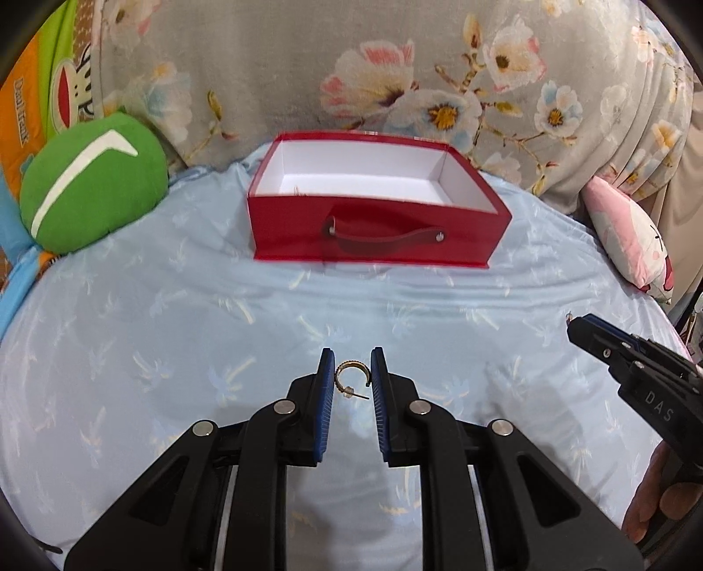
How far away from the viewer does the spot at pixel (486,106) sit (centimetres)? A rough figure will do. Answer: 44 cm.
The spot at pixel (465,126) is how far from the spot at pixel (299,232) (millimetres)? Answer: 469 mm.
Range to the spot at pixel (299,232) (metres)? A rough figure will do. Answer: 0.30 m.
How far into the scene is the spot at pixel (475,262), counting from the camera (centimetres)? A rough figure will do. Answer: 36 cm.
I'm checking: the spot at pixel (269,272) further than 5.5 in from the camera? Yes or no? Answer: Yes.
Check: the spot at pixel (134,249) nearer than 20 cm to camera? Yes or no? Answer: No.
